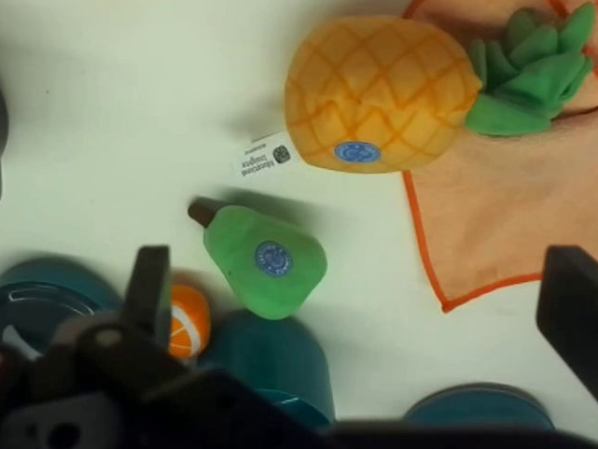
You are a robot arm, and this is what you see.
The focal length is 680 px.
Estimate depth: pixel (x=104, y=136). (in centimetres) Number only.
42.8

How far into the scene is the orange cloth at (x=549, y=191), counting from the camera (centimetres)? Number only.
44.5

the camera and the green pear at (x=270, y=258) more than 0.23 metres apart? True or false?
True

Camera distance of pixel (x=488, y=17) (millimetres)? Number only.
382

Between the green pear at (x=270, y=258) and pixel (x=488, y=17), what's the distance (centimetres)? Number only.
18.7

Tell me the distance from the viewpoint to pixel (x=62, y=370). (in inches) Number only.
4.4

